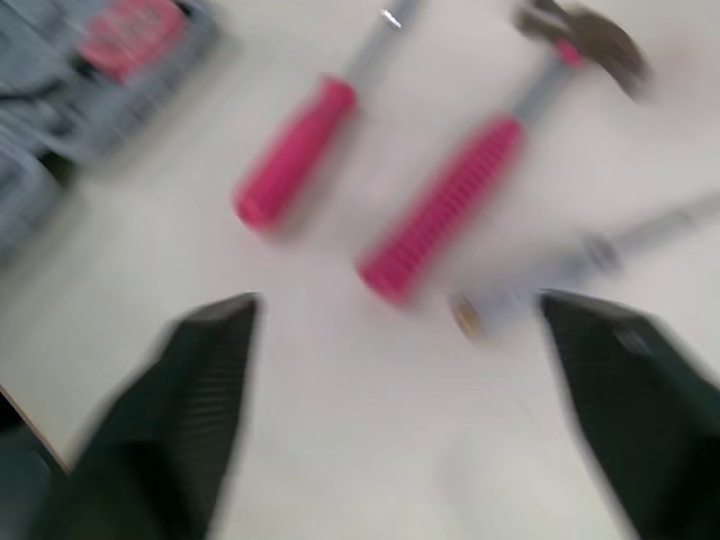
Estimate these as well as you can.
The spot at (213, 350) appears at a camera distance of 73 mm.
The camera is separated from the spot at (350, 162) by 218 mm.
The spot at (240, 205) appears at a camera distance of 196 mm.
